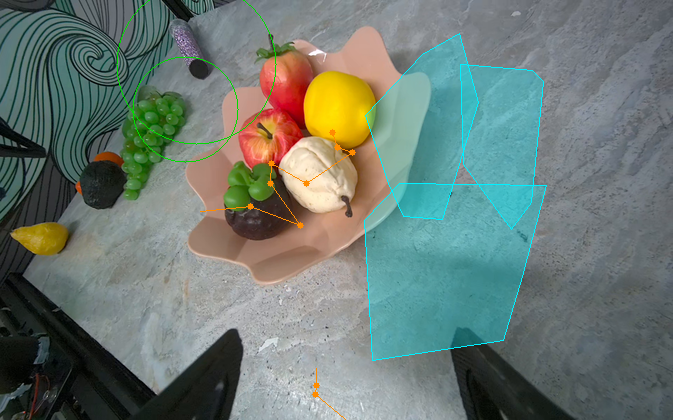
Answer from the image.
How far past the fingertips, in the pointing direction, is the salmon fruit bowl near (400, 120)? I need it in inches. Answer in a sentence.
The approach depth from the fingertips to the salmon fruit bowl near (400, 120) is about 6.0 in.
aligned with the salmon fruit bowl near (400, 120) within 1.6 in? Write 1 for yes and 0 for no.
0
